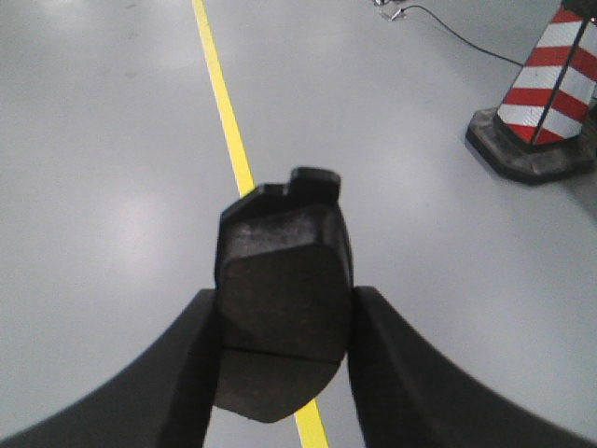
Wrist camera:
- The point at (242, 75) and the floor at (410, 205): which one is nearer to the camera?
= floor at (410, 205)
